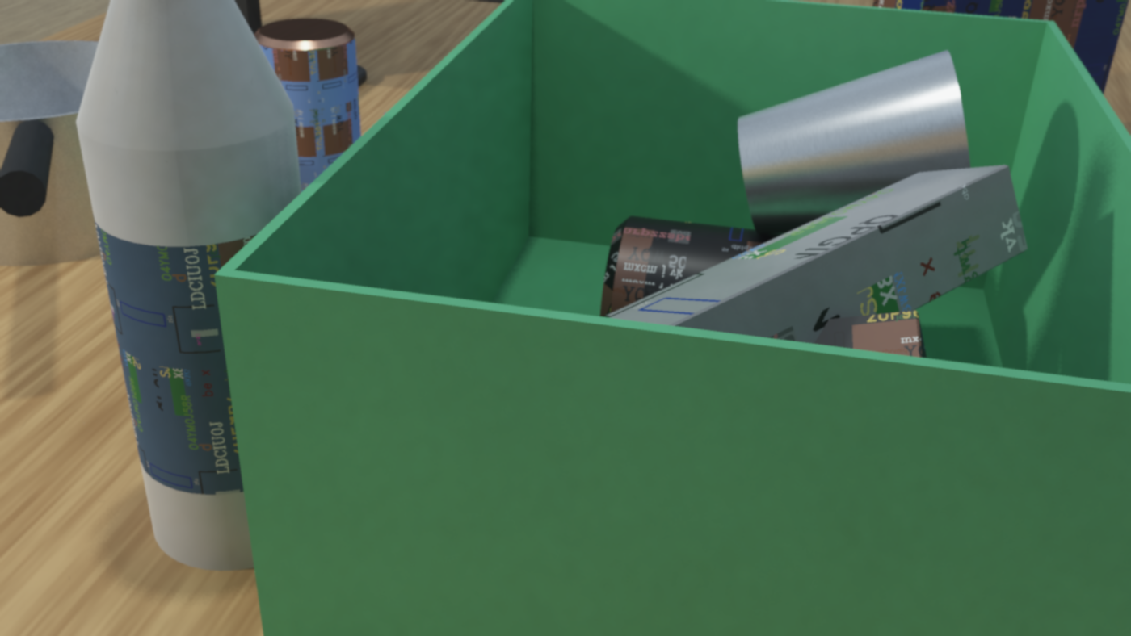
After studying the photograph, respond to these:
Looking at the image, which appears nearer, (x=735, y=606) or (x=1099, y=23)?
(x=735, y=606)

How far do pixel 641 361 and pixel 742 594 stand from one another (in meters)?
0.087

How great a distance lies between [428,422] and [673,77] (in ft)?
1.302

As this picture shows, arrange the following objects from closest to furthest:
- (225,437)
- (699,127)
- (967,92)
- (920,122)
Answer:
(225,437) → (920,122) → (967,92) → (699,127)

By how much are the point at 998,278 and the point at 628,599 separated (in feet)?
1.318

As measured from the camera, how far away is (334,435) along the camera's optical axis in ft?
1.164

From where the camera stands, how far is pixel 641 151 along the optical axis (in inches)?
27.96

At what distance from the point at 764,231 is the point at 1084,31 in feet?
1.538

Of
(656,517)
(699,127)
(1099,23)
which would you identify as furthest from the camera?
(1099,23)

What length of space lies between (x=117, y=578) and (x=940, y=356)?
0.437 meters

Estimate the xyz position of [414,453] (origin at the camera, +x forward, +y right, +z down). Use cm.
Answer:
(35.2, -4.7, 4.2)

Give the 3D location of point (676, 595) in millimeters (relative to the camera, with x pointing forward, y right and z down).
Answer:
(358, 35, 88)

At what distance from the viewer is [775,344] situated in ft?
1.015

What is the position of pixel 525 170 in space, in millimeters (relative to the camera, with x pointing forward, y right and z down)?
(719, -25, -94)

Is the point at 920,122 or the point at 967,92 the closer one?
the point at 920,122

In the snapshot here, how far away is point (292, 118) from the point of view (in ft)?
1.372

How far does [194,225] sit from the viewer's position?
1.302 ft

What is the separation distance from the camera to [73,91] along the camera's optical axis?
0.818 meters

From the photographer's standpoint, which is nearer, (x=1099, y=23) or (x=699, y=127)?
(x=699, y=127)

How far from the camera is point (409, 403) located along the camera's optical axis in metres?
0.343

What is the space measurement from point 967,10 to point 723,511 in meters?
0.610

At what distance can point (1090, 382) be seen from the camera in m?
0.297

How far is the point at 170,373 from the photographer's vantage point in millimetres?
426
